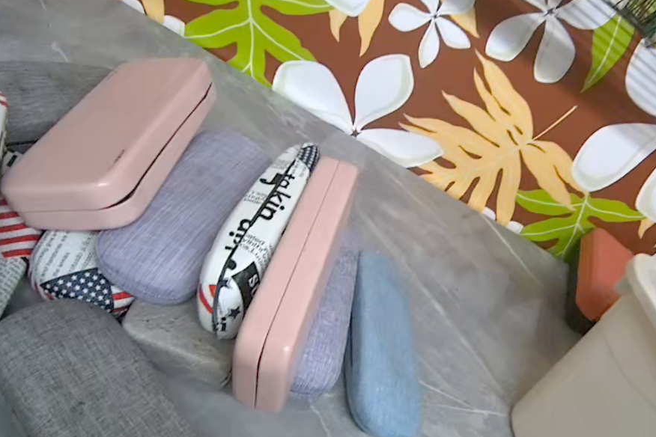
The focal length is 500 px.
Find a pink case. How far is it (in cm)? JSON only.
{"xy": [88, 176], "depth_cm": 26.9}
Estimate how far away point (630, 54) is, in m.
0.589
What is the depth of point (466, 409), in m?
0.430
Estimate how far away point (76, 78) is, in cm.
36.9
